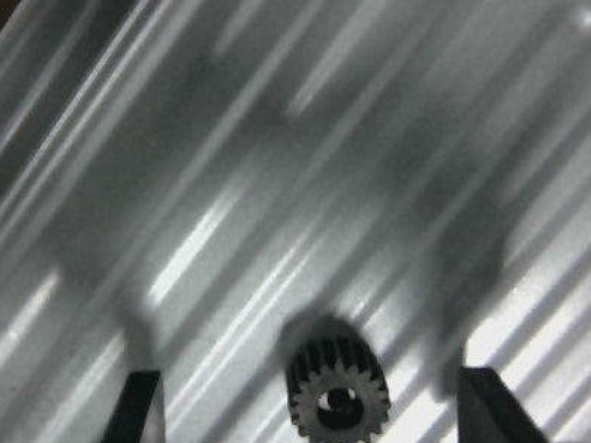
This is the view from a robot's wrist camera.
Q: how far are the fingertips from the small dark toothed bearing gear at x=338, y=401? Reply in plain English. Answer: The distance separating the small dark toothed bearing gear at x=338, y=401 from the fingertips is 15 millimetres.
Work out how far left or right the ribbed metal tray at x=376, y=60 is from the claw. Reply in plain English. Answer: The left/right displacement of the ribbed metal tray at x=376, y=60 relative to the tool tip is 13 millimetres to the right.
